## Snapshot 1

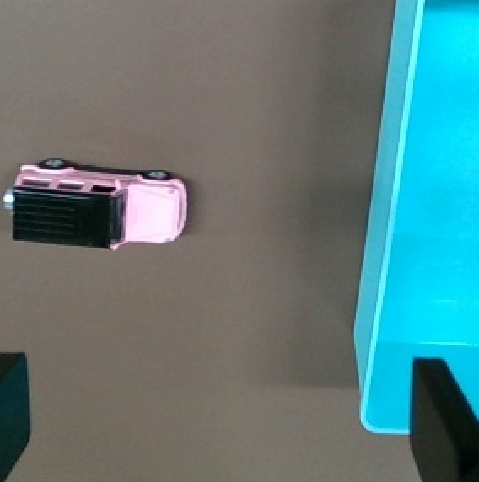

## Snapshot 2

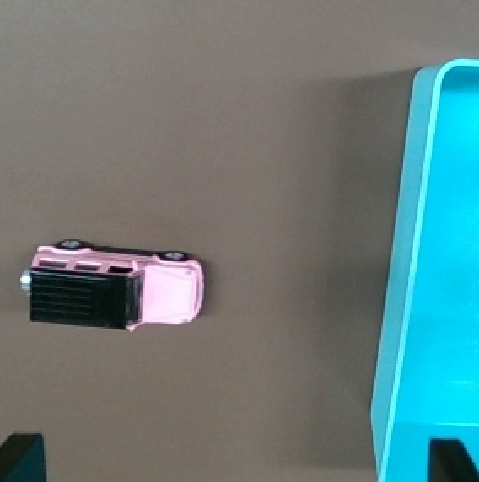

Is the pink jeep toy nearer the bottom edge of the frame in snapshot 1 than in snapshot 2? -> No
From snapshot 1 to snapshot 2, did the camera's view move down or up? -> Up
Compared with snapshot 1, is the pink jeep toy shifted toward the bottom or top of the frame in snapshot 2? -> Bottom
